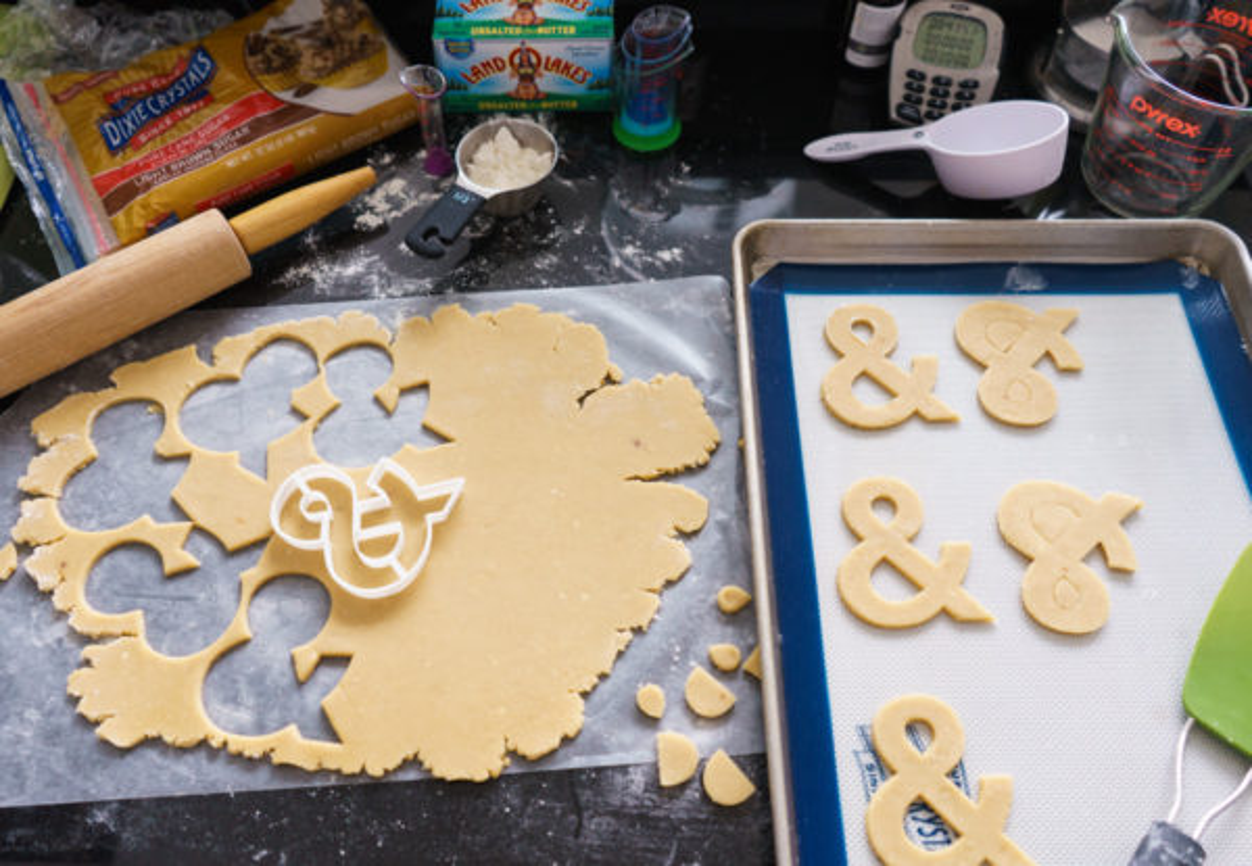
Query: Report the depth value at the land o lakes butter box at 526,65.
Result: Around 931 millimeters
Query: At what distance from the camera does the cookie dough scrap at 470,574 appear?
Result: Around 779 millimeters
Query: What's the camera depth reading for the ampersand-shaped dough cutout at 902,560?
Result: Around 768 millimeters
Query: Work out how far the surface at 643,328 is from the camera's viewpoint.
Result: Around 867 millimeters
Query: What's the depth to the white measuring cup at 973,147?
Result: Around 914 millimeters
